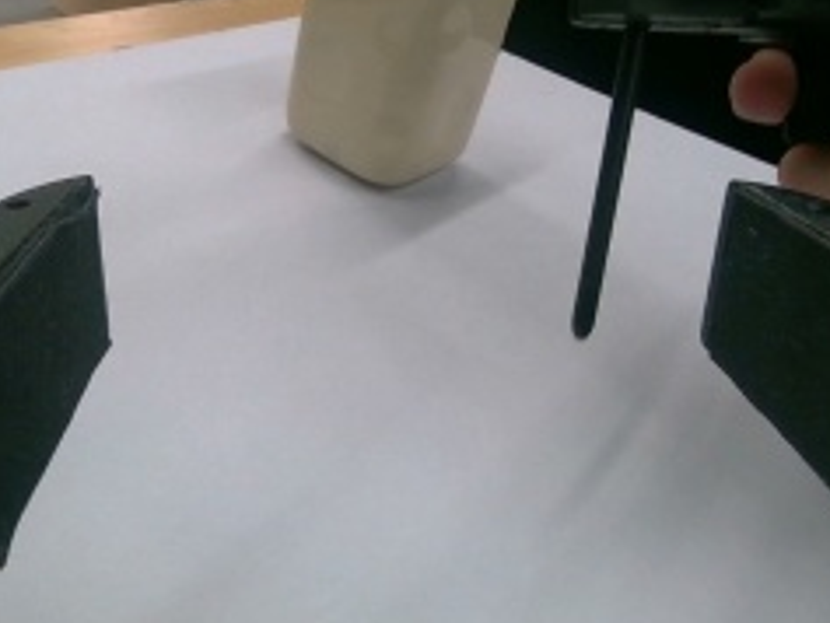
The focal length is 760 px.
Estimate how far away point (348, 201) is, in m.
0.363
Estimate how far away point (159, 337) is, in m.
0.264
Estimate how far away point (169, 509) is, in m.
0.209
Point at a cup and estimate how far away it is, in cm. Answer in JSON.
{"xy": [407, 8], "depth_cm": 32.6}
